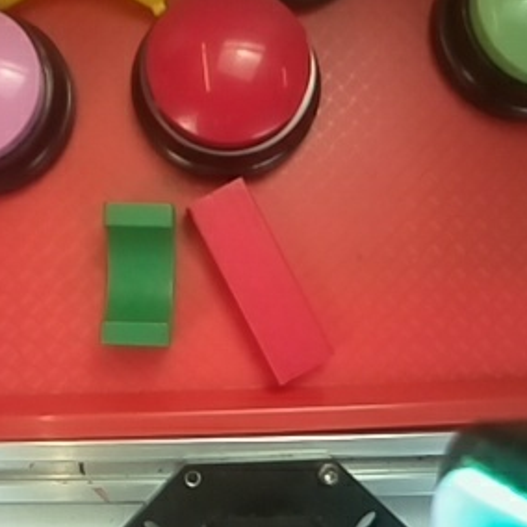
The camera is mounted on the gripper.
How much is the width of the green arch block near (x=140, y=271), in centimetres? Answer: 3.0 centimetres, roughly.
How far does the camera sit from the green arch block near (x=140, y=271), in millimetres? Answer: Estimated at 271 millimetres.
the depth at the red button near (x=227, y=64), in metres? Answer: 0.254 metres from the camera.
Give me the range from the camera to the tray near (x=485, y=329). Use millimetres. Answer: It's roughly 290 millimetres from the lens.
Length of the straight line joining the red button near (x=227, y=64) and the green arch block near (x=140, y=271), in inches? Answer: Looks like 3.8 inches.
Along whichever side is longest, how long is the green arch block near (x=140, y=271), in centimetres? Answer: About 6.0 centimetres, I think.
